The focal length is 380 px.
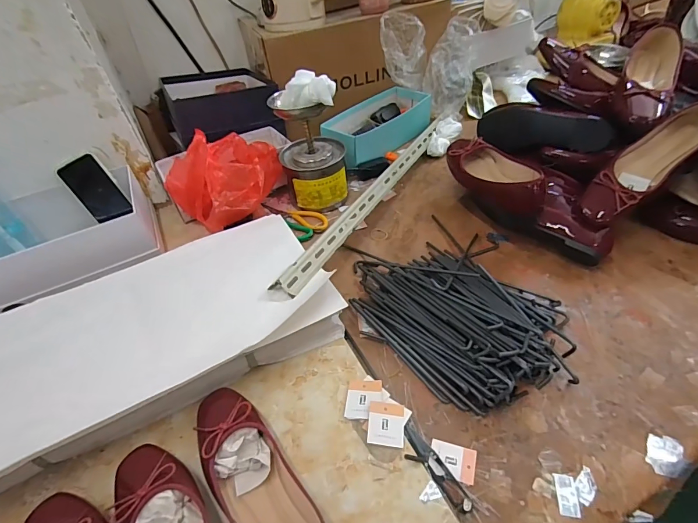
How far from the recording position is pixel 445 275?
2.030ft

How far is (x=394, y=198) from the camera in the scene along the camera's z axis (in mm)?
853

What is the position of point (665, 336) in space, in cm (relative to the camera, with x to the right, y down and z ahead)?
(46.1, 10.9, 55.4)

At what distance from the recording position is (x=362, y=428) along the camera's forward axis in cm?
47.0

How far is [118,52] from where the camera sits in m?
0.919

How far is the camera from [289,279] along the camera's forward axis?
0.555 meters

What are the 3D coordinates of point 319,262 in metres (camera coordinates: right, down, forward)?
(-0.047, 0.002, 0.601)

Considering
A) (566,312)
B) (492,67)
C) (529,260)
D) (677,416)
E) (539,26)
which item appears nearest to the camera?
(677,416)

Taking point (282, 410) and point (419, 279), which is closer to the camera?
point (282, 410)

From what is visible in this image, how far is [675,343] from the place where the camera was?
0.547m

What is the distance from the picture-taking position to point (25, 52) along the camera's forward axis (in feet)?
2.034

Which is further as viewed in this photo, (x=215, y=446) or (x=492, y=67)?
(x=492, y=67)

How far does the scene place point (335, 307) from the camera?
0.537 m

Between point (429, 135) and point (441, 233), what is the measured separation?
0.328 m

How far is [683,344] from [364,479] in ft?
1.617

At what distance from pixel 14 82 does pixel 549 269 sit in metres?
0.960

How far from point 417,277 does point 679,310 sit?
40.1 centimetres

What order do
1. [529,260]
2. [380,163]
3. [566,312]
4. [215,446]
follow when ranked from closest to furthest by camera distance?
[215,446] < [566,312] < [529,260] < [380,163]

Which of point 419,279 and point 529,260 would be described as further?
point 529,260

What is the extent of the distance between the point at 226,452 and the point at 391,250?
1.458 feet

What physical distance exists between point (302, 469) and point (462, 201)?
601mm

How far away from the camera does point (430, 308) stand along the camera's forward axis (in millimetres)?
556

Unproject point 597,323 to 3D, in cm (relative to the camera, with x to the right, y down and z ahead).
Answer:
(38.1, 9.5, 58.3)
